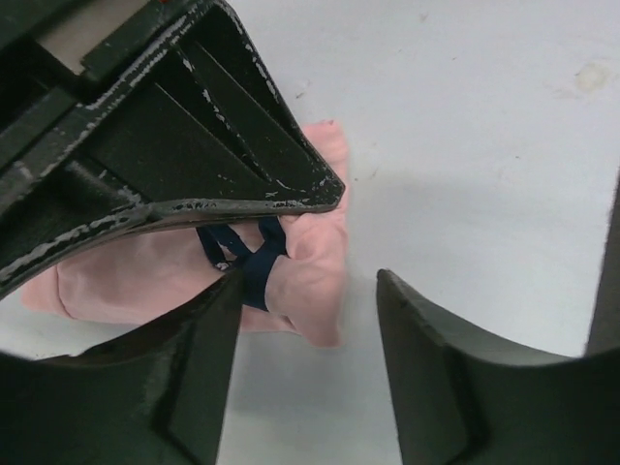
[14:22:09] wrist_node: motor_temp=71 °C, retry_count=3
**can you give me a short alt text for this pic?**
gripper reaching toward pink fabric beside a black object

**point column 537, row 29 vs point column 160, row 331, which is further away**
Point column 537, row 29

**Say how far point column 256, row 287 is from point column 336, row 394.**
6.3cm

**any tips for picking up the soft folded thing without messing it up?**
pinch a thick fold gently and lift slowly so it doesn't snag or come undone.

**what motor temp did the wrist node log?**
it logged a motor temp of 71 °C.

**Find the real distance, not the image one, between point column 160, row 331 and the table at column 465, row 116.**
14.4cm

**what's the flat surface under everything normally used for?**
it's normally used for putting things down on and working at.

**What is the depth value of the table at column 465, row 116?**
16.0cm

